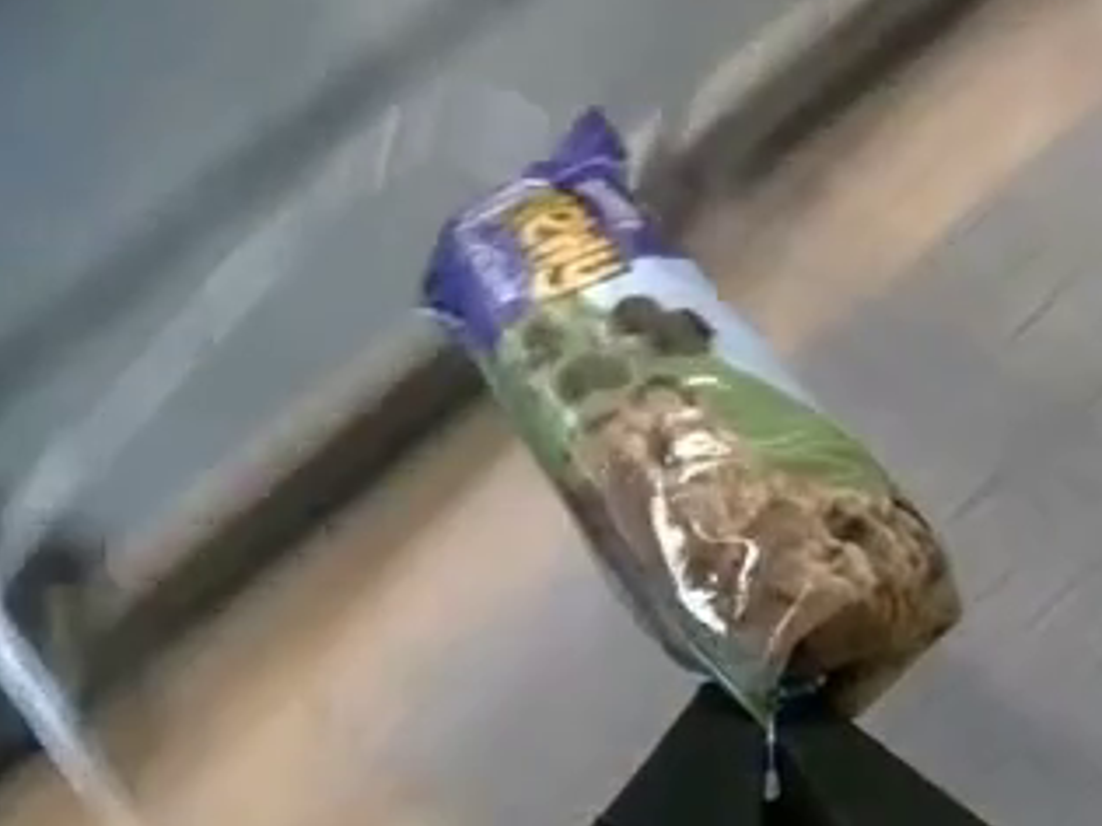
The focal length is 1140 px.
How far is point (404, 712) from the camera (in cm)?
30.7
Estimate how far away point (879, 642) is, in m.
0.102
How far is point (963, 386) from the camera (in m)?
0.305
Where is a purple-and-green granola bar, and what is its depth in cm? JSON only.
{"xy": [680, 453], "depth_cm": 11.3}
